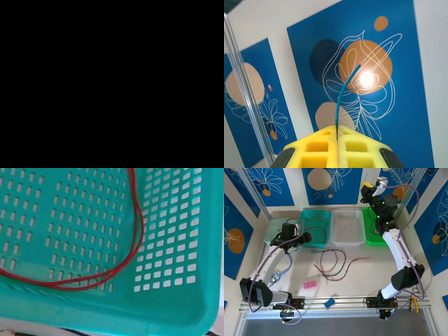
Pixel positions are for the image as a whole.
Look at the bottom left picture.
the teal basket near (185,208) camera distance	300 millimeters
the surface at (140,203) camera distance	358 millimeters
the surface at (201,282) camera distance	258 millimeters
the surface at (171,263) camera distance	292 millimeters
